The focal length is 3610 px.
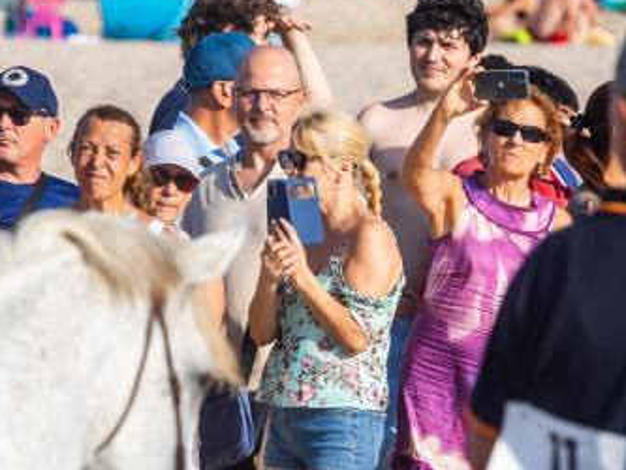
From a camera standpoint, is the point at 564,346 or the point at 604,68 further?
the point at 604,68

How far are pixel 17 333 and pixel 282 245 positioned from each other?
163 inches

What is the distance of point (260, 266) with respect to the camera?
12.2 metres

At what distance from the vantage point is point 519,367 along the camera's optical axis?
710 centimetres

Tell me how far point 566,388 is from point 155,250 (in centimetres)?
137

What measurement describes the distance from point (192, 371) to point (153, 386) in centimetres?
14

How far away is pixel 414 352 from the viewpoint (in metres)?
12.4

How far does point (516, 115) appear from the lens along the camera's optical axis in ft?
39.9

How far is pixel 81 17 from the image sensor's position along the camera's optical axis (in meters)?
45.7

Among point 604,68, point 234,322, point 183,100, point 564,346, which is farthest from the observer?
point 604,68

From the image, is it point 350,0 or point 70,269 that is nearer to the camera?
point 70,269

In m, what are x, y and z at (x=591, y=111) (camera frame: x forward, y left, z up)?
(13.08, -1.01, 0.45)

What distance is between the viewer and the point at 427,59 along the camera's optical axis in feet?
45.8

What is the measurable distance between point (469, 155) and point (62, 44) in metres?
24.6

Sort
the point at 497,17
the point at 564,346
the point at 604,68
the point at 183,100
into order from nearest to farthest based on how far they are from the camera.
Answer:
the point at 564,346 → the point at 183,100 → the point at 604,68 → the point at 497,17

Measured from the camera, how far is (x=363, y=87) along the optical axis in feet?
107

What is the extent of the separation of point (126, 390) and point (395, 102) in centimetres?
648

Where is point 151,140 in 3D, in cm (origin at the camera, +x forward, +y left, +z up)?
(1344, 60, 35)

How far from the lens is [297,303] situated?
481 inches

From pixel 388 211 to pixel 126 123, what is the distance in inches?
58.6

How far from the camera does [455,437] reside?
480 inches

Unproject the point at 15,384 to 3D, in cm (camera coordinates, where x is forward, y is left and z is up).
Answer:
(760, 63, -31)

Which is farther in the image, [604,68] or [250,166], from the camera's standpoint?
[604,68]
